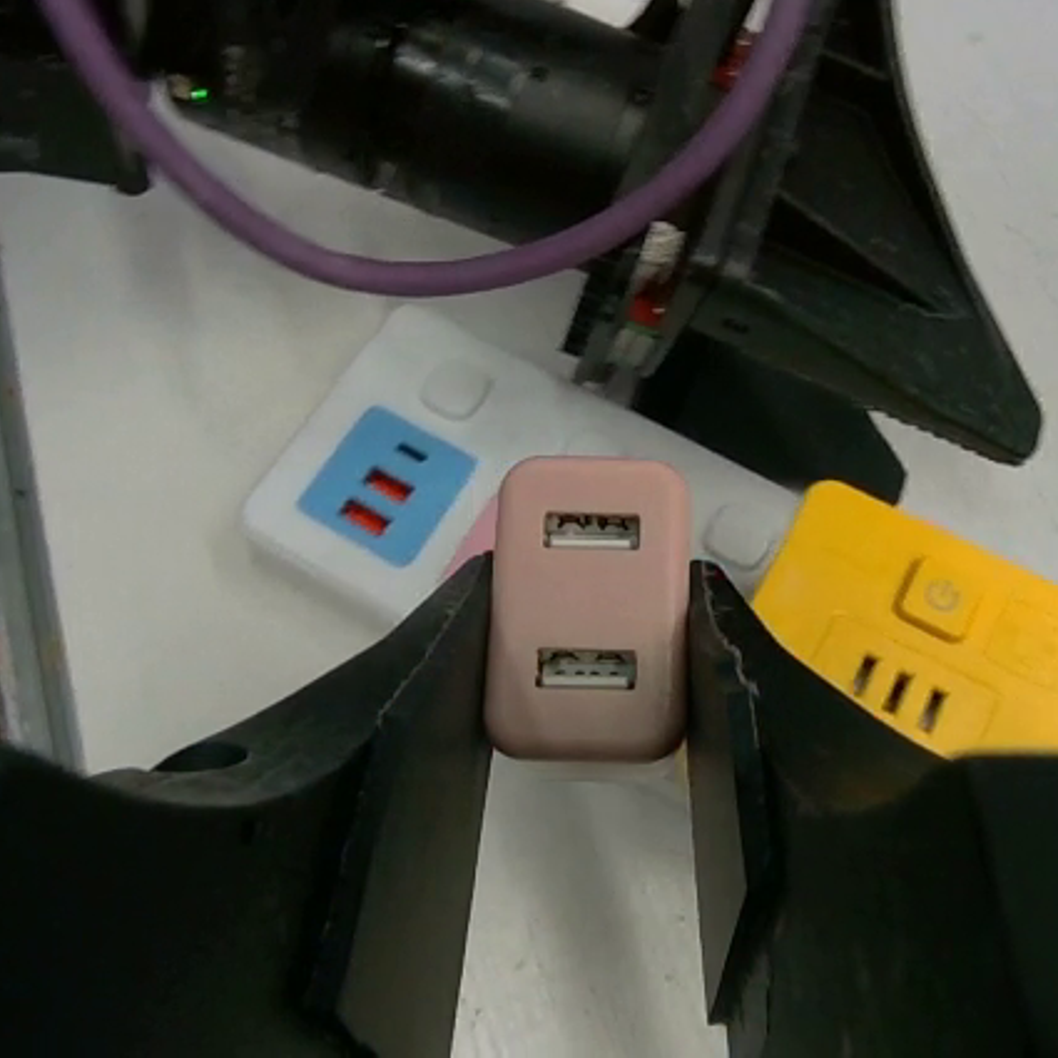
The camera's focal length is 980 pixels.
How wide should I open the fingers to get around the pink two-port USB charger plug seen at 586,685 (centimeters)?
2.4 centimeters
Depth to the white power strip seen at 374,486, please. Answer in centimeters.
25.6 centimeters
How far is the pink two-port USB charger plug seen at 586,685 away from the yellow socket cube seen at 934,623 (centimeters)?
9.9 centimeters
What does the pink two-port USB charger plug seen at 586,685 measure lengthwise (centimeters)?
3.8 centimeters
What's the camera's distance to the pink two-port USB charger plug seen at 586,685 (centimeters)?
12.4 centimeters
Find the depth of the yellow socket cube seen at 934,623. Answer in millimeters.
197 millimeters
